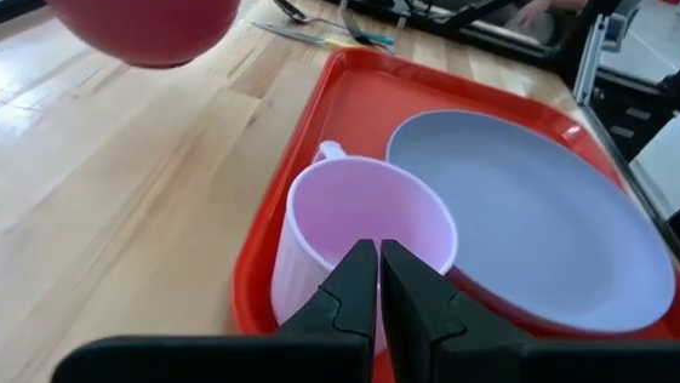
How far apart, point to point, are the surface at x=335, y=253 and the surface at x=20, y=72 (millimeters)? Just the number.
336

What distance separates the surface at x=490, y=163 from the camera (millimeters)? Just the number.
416

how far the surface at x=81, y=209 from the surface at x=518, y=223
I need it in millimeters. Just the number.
351

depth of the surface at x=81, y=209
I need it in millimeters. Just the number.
267

